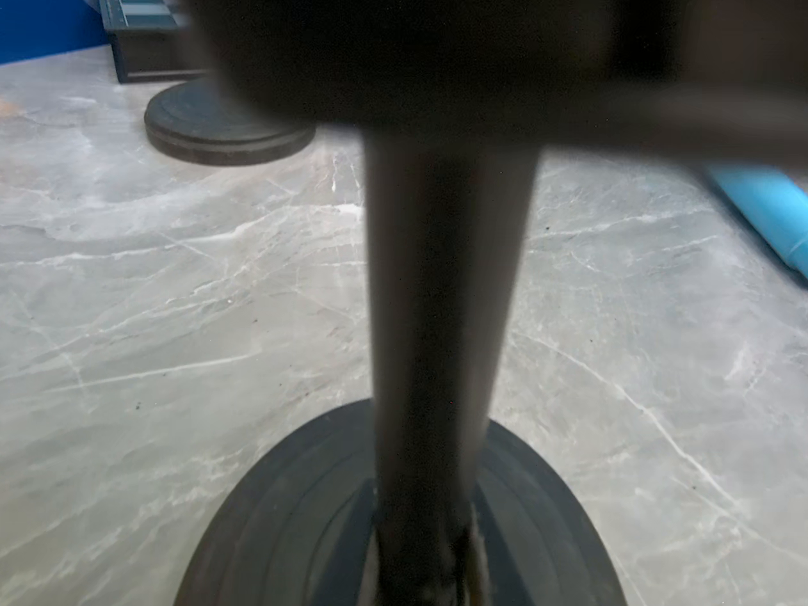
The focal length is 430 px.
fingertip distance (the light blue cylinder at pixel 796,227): 28.9 cm
